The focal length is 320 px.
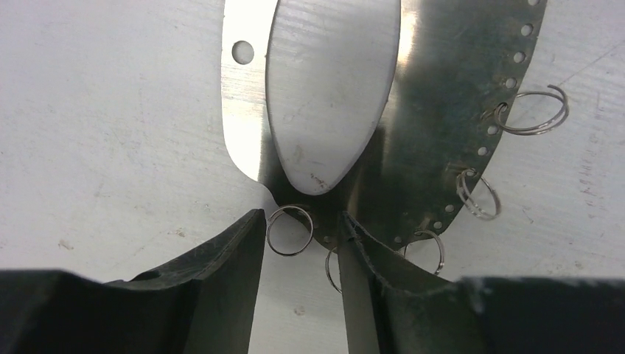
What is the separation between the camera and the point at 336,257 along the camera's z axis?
162mm

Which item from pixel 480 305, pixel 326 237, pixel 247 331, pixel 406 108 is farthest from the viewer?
pixel 326 237

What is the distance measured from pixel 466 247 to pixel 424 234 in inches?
0.84

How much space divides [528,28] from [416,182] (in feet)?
0.236

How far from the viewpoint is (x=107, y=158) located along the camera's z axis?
155mm

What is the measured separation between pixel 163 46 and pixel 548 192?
0.179 metres

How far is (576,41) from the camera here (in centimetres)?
11.8

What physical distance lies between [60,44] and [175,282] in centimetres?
13.7

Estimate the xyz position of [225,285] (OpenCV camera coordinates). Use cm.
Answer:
(-2.2, 2.7, 8.2)

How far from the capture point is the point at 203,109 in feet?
0.465

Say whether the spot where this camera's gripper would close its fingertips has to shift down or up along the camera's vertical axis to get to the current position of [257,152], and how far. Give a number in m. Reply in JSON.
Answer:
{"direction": "up", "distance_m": 0.030}

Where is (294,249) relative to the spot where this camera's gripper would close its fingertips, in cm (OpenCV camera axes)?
(-0.3, 1.8, 1.4)

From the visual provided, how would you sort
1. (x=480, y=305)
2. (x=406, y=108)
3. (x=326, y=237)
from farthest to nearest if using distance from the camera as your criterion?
1. (x=326, y=237)
2. (x=406, y=108)
3. (x=480, y=305)

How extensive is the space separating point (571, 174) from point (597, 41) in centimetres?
5.2

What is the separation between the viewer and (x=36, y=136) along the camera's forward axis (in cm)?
15.5

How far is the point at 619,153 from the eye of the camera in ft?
0.428

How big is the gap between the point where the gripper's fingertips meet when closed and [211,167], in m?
0.048

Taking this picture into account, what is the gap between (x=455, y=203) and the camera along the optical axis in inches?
5.72

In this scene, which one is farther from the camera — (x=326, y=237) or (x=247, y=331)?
(x=326, y=237)

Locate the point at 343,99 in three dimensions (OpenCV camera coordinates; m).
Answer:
(0.014, -0.034, 0.134)

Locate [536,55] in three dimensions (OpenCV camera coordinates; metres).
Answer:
(0.087, -0.048, 0.121)

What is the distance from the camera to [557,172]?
136 mm

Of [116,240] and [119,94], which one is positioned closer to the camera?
[119,94]

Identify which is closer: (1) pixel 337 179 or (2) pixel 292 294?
(1) pixel 337 179

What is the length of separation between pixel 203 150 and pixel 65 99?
0.223 ft

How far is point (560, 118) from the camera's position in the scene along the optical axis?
5.04 inches

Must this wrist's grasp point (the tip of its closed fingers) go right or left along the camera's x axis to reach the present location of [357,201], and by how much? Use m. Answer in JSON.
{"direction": "right", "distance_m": 0.027}
